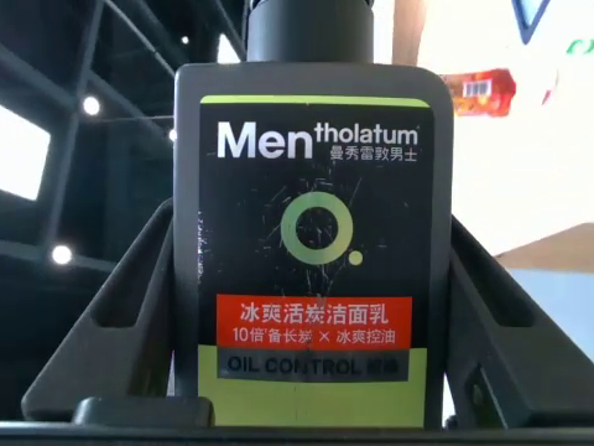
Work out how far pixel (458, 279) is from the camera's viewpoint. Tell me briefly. Approximately 3.8 inches.
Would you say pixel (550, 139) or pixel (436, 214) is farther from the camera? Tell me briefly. Pixel (550, 139) is deeper.
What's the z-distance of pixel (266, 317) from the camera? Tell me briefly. 3.7 inches.
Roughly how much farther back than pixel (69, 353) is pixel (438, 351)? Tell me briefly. Just about 0.9 inches.
